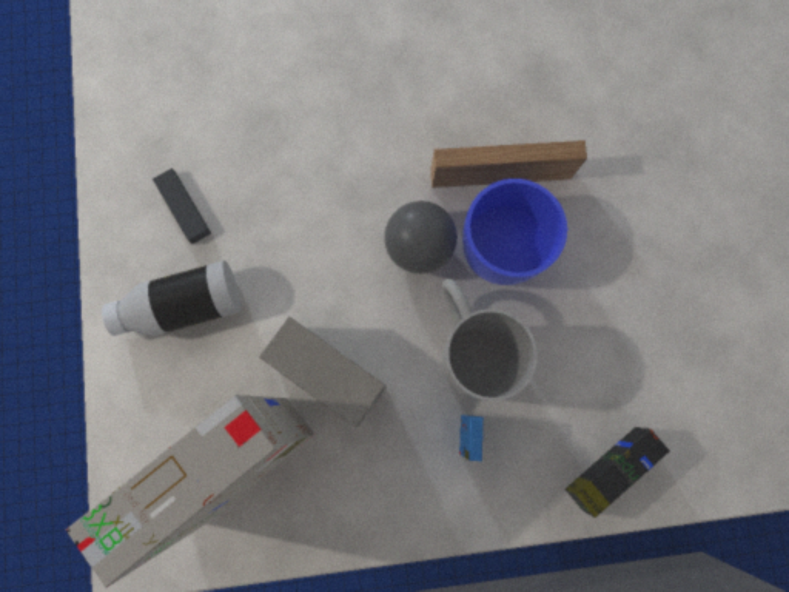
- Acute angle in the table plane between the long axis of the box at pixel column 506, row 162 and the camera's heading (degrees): 84 deg
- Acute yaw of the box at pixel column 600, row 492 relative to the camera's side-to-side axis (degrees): 39 deg
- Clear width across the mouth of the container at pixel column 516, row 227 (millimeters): 81 mm
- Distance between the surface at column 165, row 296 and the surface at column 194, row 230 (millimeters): 79 mm
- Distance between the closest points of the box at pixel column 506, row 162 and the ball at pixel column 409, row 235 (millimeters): 28 mm
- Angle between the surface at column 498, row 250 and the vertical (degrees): 90 deg
